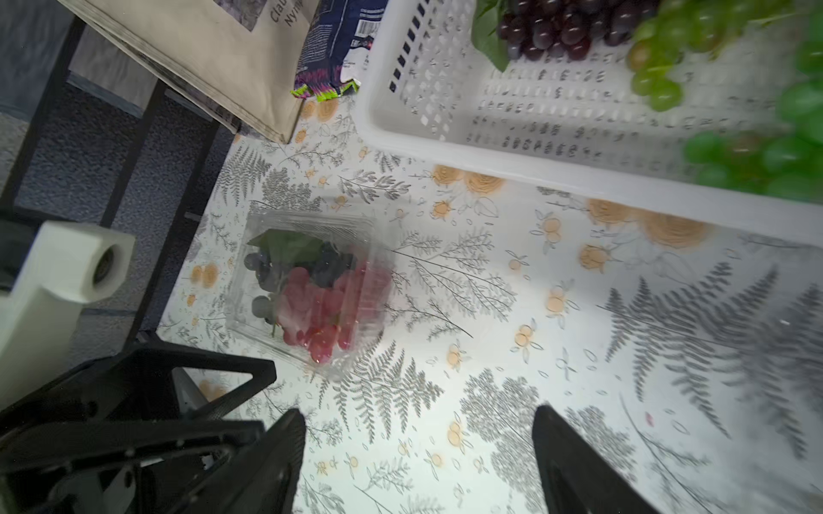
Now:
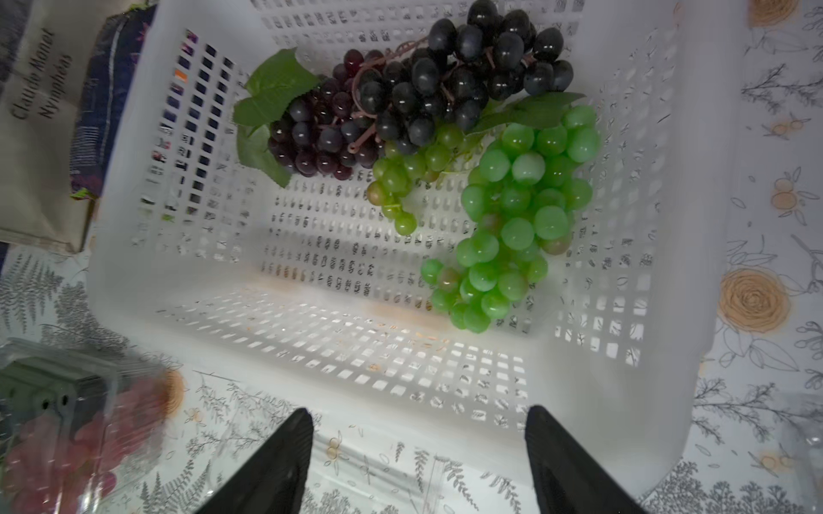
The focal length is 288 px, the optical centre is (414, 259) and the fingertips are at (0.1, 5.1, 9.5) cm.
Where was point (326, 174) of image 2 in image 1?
[553, 57]
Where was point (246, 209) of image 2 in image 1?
[460, 92]
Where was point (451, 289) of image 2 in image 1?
[746, 157]
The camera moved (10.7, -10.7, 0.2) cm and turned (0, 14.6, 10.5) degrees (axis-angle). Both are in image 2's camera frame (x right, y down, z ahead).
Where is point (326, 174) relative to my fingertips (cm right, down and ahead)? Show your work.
In image 1: (553, 57)
Lens distortion: small
Corrected for the turn = (553, 57) rotated by (0, -14.6, -10.5) degrees = (436, 57)
Disparity in y = 57 - 174 = -117 px
Pixels from centre = 57 - 259 = -202 px
Depth = (focal length * move down - pixels from centre * move ahead) / disparity = (288 * (-10.7) - (-202) * 0.2) / (-117) = (-3081.6 - (-40.4)) / (-117) = -3041.2 / (-117) = 26.0 cm
Right of the camera ≈ -8.0 cm
Down from the camera ≈ -7.1 cm
Offset = (right, down, depth) - fingertips = (-8.0, -7.1, 26.0) - (0.1, 5.1, 9.5) = (-8.1, -12.2, 16.5) cm
Between the fingers? no
